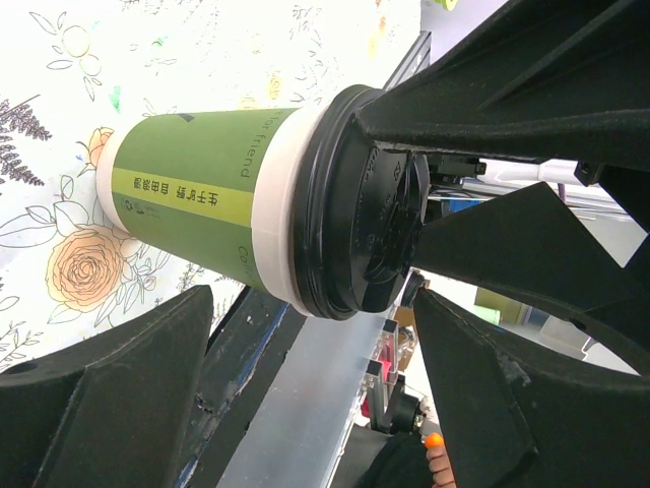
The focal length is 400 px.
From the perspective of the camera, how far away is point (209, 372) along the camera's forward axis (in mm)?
304

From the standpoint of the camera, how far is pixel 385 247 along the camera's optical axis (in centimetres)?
16.0

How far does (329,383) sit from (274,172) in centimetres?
51.7

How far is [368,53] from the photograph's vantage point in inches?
18.03

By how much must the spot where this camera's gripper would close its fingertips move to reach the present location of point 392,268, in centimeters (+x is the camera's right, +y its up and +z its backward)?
(3.3, 0.9, -1.6)

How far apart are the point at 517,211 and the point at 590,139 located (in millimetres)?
95

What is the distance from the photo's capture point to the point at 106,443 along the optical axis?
75 mm

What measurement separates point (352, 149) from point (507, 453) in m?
0.091

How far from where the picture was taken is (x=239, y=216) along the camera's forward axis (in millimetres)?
138

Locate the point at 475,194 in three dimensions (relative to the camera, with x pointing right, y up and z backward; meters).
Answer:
(0.303, 0.101, -0.759)

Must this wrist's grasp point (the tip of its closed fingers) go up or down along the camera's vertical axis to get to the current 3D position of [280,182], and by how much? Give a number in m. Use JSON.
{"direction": "up", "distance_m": 0.039}

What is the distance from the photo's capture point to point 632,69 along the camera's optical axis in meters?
0.095

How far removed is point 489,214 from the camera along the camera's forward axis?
183 mm

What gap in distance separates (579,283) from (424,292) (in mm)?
68

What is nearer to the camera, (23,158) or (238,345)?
(23,158)

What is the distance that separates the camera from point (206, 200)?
145mm

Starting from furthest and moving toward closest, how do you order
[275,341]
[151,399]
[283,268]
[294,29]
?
1. [275,341]
2. [294,29]
3. [283,268]
4. [151,399]

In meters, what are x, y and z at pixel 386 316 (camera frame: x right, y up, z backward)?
(0.153, -0.152, -0.882)

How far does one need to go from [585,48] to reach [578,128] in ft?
0.081

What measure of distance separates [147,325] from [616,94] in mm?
127

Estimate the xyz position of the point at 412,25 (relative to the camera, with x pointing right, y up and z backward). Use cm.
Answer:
(14.6, 33.8, -60.2)

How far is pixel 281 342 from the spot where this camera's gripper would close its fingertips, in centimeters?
26.7

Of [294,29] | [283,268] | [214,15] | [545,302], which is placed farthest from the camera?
[294,29]

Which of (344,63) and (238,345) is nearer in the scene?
(238,345)

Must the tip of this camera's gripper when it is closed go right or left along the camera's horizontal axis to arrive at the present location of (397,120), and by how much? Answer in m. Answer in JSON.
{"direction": "right", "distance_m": 0.025}

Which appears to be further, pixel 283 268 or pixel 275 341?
pixel 275 341

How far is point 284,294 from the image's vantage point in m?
0.145
